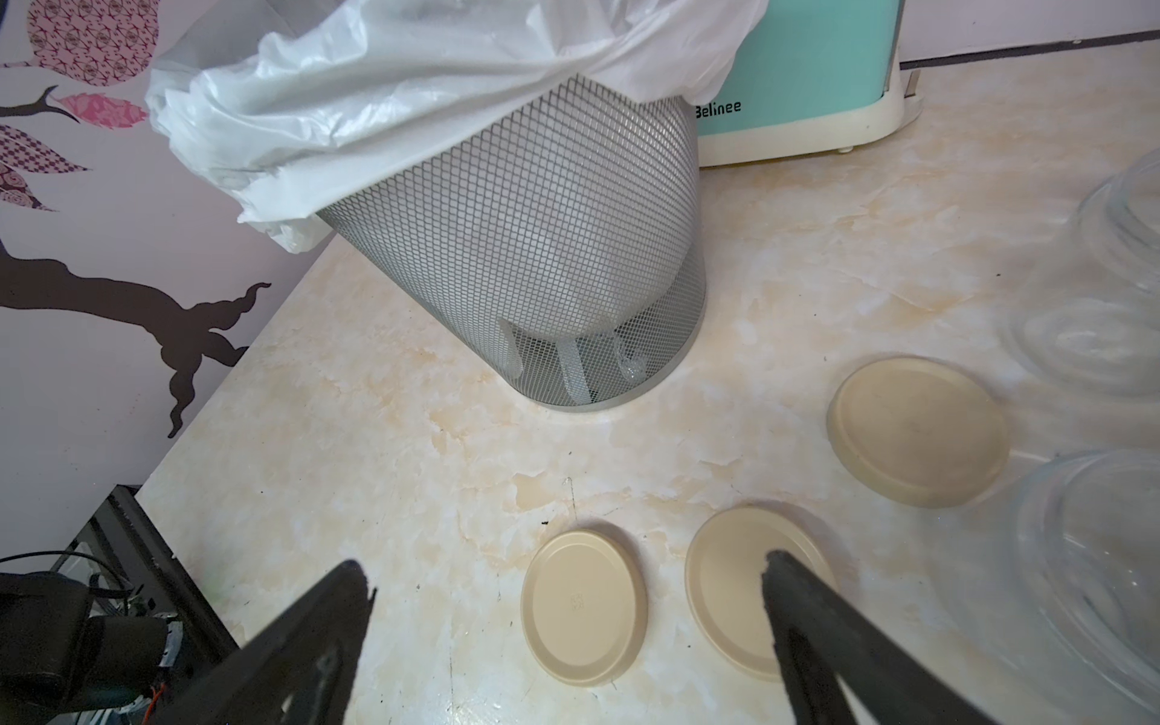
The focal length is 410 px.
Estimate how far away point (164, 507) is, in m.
0.51
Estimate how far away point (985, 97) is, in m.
0.36
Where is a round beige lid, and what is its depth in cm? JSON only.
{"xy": [582, 600], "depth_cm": 27.7}
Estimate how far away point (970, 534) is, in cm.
22.4
